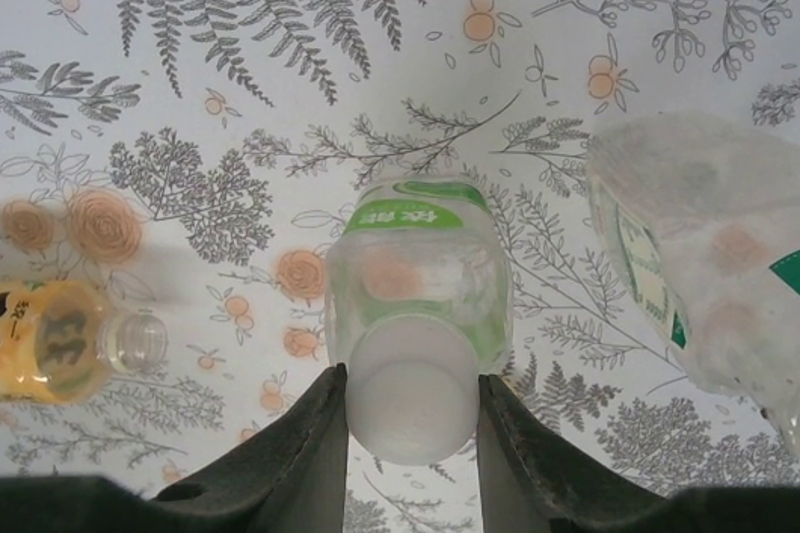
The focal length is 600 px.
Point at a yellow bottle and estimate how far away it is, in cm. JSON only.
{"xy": [15, 341], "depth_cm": 26.8}
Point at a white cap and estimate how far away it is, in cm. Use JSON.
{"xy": [411, 390], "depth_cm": 13.5}
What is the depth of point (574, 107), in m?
0.261
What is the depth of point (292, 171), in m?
0.284
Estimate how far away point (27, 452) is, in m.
0.374
